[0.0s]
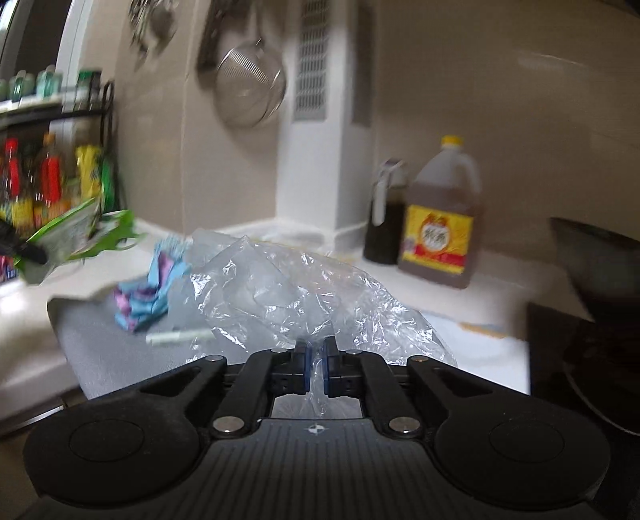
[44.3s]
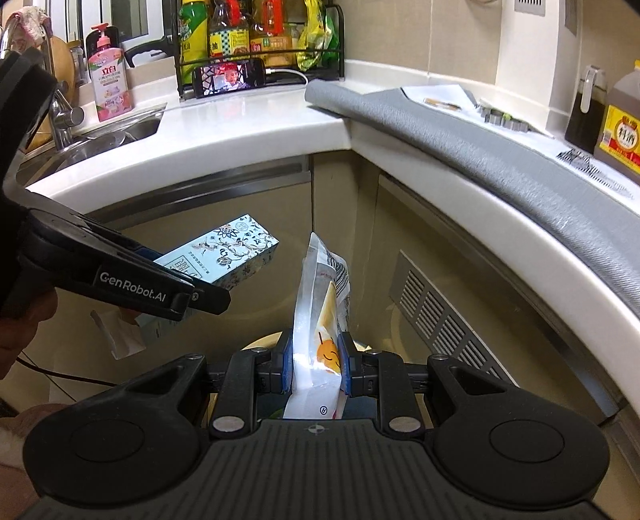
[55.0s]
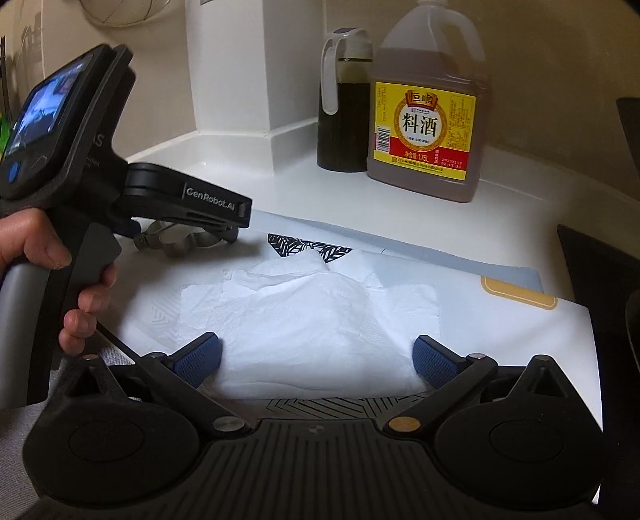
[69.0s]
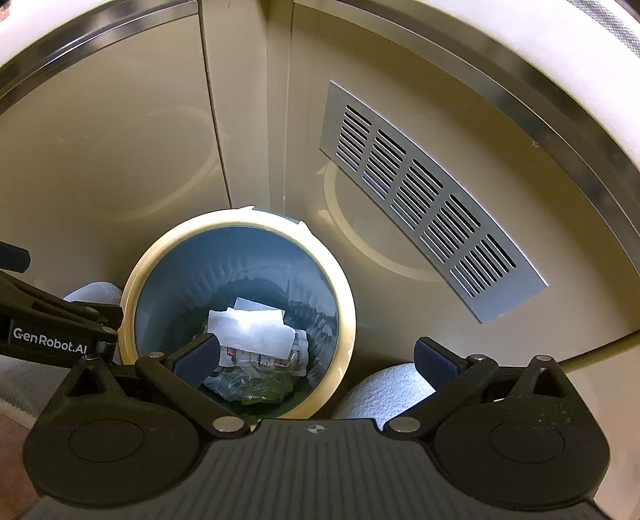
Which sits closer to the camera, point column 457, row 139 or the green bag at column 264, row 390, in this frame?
Point column 457, row 139
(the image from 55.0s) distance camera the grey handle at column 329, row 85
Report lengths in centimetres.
Around 30.0 centimetres
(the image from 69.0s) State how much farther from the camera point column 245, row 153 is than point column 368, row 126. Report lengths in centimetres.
Around 15.7 centimetres
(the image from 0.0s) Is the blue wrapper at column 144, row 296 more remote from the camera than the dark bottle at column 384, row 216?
No
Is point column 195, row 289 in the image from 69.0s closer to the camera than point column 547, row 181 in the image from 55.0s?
No
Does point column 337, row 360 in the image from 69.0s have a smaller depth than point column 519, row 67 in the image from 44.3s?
Yes
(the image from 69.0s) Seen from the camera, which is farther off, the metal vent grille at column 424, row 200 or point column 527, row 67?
The metal vent grille at column 424, row 200
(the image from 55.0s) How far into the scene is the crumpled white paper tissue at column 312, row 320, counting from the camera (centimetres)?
Around 14.7 centimetres
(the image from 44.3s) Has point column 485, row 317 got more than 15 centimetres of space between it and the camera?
Yes
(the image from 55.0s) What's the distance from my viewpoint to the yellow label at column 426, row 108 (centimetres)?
Around 26.6 centimetres
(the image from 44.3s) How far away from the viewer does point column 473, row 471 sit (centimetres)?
Around 3.9 centimetres
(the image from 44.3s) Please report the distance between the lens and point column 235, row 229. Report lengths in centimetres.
Around 23.6 centimetres
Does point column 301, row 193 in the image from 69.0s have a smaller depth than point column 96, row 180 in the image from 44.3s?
No
